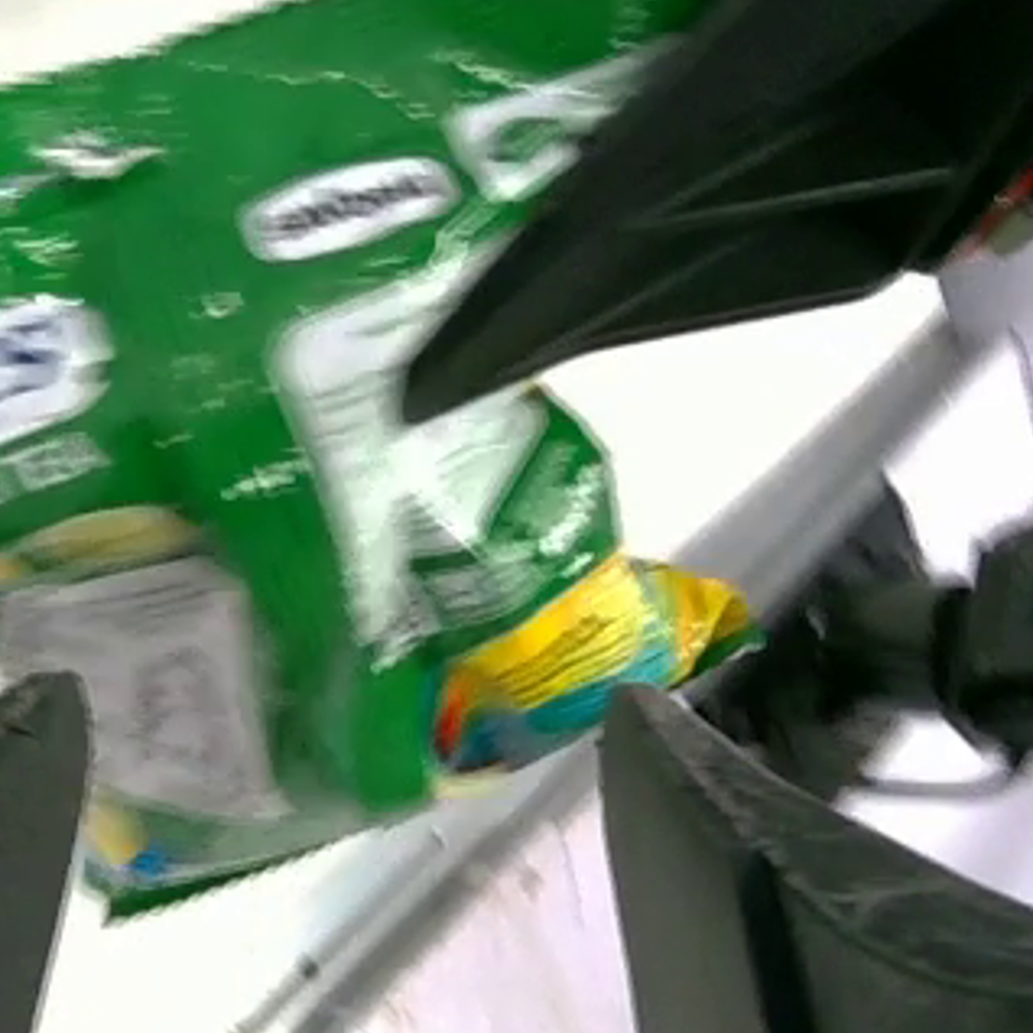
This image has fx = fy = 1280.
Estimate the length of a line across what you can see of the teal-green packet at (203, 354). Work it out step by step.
True size ≈ 11.1 cm
Edge pixels: (114, 60), (350, 833)
Apparent size = √((350 − 114)² + (833 − 60)²) = 808 px
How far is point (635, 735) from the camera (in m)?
0.130
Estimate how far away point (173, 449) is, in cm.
14.5
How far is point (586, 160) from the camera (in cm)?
14.7
